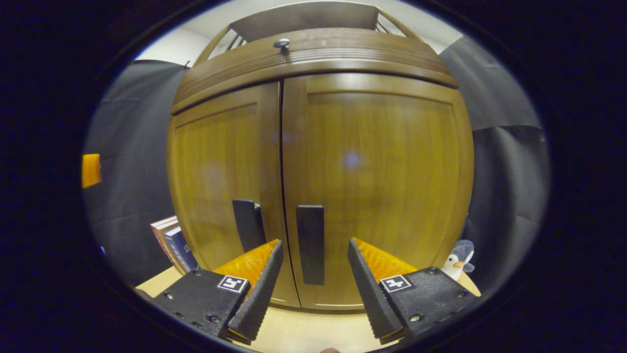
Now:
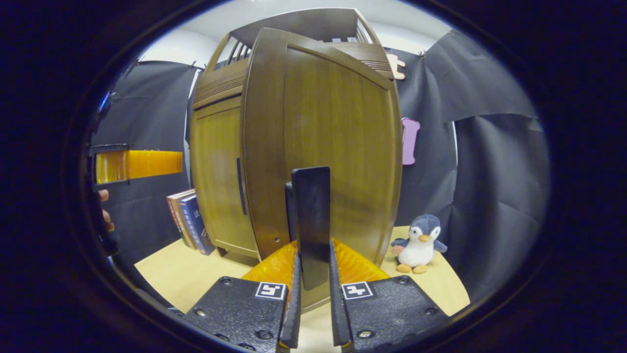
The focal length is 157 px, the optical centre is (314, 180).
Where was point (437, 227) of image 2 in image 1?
[471, 252]
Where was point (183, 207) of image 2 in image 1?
[170, 241]
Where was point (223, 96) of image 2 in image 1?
[210, 92]
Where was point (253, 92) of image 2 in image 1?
moved
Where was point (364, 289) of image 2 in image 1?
on the gripper
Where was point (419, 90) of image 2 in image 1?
hidden
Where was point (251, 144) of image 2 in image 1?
moved
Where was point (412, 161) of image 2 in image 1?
hidden
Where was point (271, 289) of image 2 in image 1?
on the gripper
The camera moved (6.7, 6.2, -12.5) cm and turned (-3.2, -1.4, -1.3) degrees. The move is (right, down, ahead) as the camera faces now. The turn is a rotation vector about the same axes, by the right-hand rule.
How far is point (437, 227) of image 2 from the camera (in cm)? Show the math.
Match in image 1: (471, 252)
Lens distortion: too large to triangulate
Estimated depth: about 32.9 cm
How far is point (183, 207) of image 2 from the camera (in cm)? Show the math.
Match in image 1: (170, 241)
Lens distortion: too large to triangulate
Estimated depth: about 40.4 cm
